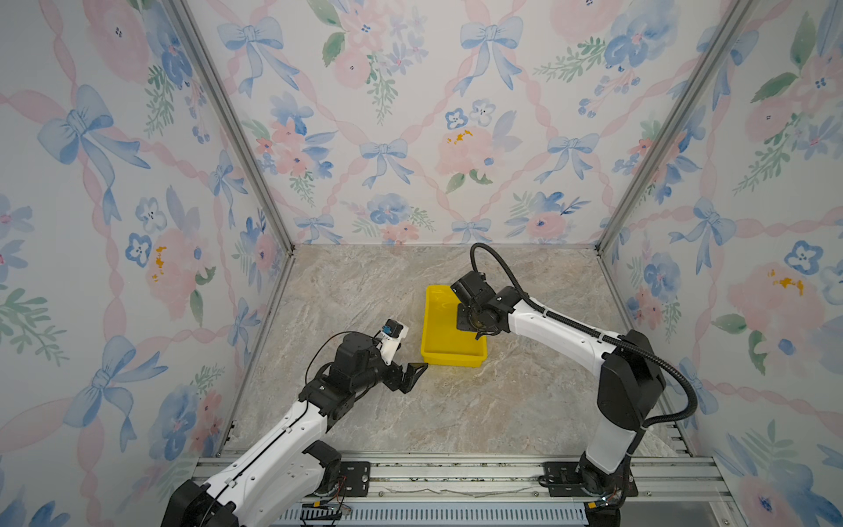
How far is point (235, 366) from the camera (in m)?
0.939
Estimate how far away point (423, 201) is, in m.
1.114
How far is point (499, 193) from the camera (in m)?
1.091
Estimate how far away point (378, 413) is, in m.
0.852
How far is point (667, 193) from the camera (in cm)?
93.2
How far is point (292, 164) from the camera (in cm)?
100.1
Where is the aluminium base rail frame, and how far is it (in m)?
(548, 486), 0.744 m
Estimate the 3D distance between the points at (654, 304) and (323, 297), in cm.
103.3
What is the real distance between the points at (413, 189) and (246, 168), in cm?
50.1
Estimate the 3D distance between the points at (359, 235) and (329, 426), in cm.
77.7
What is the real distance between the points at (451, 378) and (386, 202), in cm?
61.0
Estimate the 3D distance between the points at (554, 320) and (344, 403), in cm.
39.8
